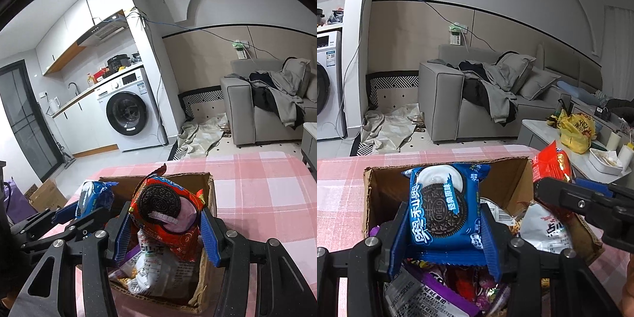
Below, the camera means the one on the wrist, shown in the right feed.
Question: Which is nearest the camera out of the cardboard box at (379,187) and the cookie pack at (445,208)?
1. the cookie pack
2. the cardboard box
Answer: 1.

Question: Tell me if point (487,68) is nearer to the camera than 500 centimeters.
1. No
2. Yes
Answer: 2.

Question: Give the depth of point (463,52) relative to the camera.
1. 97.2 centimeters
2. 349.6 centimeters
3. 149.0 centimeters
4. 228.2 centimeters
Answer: 4.

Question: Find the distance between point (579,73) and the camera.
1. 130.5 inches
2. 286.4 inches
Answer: 1.

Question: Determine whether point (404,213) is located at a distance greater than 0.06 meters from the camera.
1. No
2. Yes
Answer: 2.

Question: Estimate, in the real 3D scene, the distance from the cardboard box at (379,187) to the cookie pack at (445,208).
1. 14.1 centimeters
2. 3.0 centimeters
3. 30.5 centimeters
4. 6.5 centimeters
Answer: 1.

